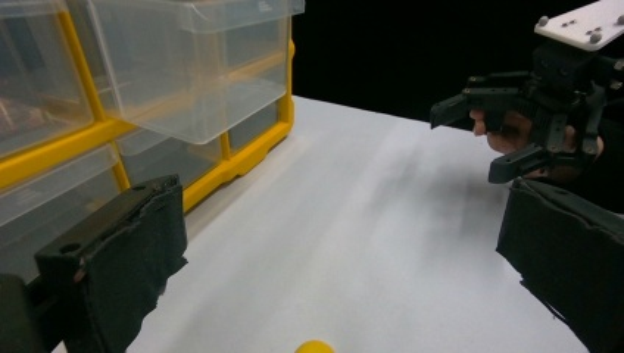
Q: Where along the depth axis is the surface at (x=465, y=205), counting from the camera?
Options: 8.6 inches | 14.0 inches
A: 14.0 inches
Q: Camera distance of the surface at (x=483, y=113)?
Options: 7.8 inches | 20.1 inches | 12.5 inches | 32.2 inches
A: 12.5 inches
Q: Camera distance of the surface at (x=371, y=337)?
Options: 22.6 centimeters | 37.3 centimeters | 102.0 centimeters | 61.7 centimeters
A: 22.6 centimeters
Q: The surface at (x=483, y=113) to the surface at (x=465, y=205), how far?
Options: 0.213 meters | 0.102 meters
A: 0.102 meters
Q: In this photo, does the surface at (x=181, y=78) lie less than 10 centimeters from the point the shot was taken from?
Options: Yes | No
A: No
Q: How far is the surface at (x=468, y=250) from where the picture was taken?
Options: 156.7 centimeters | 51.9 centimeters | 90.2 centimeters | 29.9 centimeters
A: 29.9 centimeters
